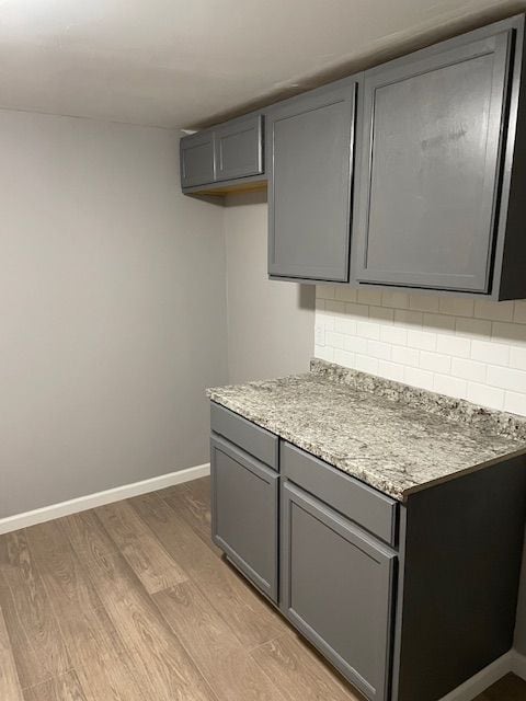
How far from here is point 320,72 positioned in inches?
86.1

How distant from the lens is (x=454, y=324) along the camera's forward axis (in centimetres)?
213

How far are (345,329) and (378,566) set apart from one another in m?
1.26

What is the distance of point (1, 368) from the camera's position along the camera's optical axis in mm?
2920

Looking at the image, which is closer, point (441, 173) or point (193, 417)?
point (441, 173)

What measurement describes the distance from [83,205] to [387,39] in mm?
1873

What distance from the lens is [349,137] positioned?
204cm

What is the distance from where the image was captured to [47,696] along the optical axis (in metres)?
1.96

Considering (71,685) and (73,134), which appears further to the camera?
(73,134)

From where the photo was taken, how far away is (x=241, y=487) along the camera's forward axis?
7.95 feet

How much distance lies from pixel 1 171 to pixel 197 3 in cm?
167

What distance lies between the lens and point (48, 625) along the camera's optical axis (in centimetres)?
231

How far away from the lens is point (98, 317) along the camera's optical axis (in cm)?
317

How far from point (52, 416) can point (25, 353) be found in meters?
0.40

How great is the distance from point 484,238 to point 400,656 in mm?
1322

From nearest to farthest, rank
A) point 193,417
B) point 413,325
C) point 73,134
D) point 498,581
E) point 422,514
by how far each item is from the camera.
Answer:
point 422,514, point 498,581, point 413,325, point 73,134, point 193,417

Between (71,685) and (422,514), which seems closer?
(422,514)

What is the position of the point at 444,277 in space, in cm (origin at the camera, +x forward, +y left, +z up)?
(177, -60, 24)

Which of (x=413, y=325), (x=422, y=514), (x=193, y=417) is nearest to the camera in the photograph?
(x=422, y=514)

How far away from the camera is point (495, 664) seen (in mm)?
2020

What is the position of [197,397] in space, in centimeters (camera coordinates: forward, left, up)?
(365, 44, -32)

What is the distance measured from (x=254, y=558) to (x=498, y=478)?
1119 millimetres

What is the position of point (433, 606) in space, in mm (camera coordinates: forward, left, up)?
(1734, -549, -824)
